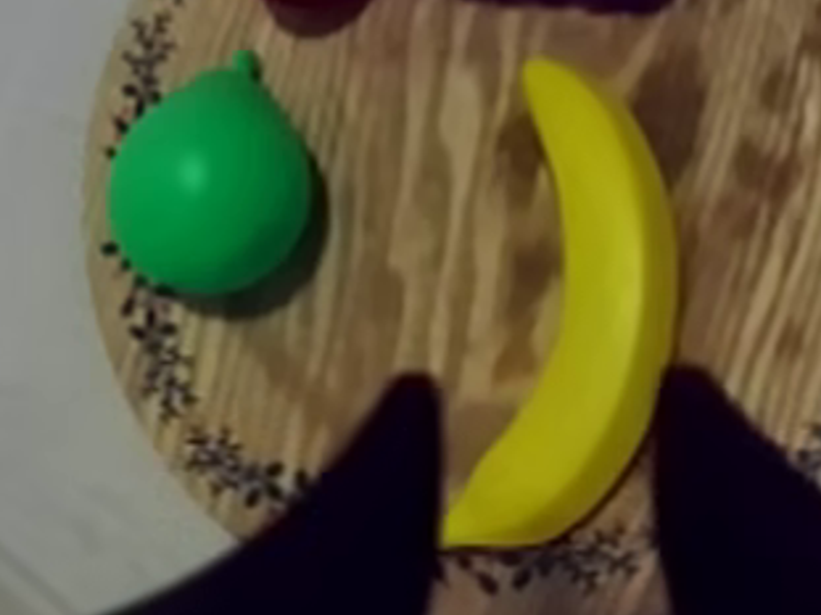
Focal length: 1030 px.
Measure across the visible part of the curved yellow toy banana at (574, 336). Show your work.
Real size ≈ 13.8 cm
Opposite edges: (539, 542), (617, 95)
Apparent size = √((617 - 539)² + (542 - 95)²) = 454 px
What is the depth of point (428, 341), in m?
0.340
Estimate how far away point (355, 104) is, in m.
0.373
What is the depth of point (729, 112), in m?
0.333
